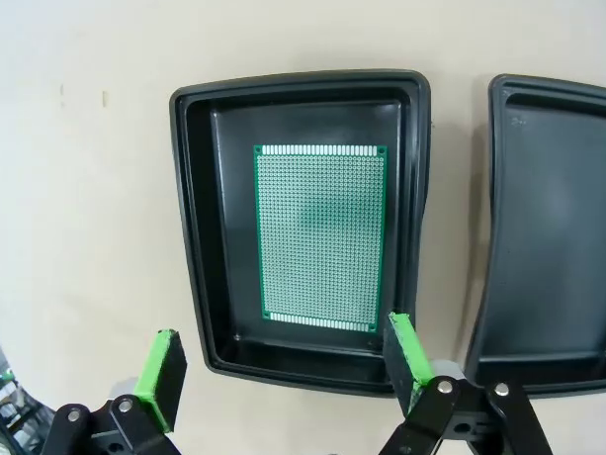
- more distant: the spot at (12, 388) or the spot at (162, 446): The spot at (12, 388).
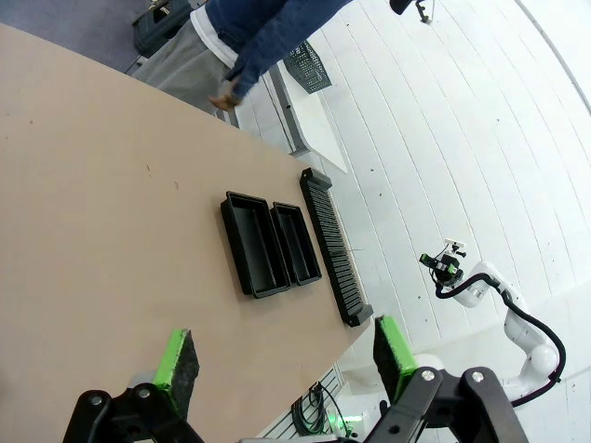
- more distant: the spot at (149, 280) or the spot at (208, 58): The spot at (208, 58).
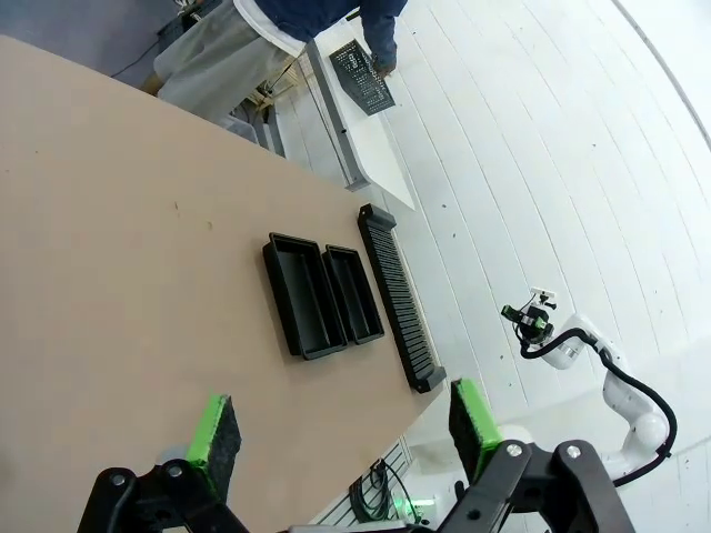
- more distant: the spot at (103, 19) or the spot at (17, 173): The spot at (103, 19).
